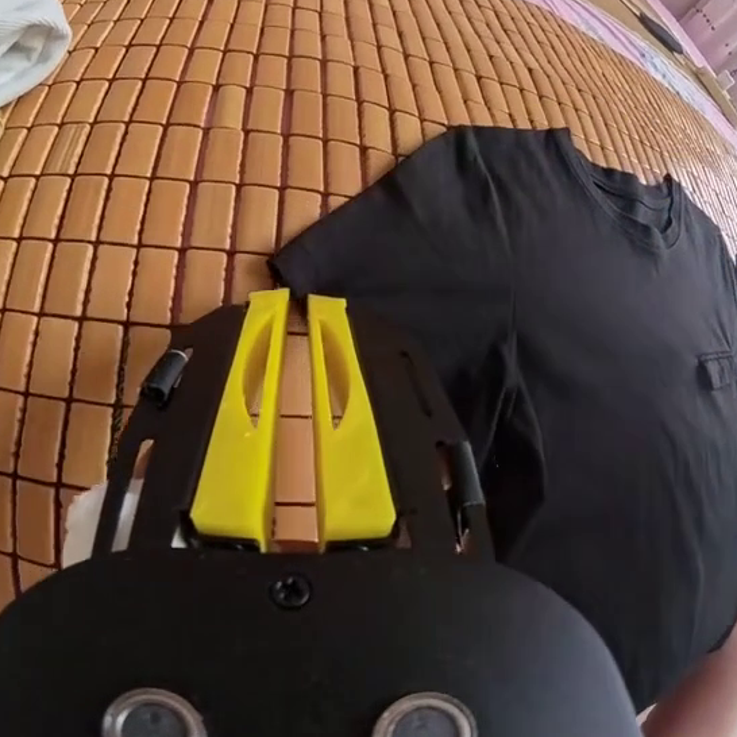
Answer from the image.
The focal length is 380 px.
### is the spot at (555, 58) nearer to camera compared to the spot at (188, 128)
no

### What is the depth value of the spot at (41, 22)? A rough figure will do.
9 centimeters

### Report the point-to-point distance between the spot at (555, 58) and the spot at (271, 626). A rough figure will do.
53 centimeters

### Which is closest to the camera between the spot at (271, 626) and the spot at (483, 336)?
the spot at (271, 626)

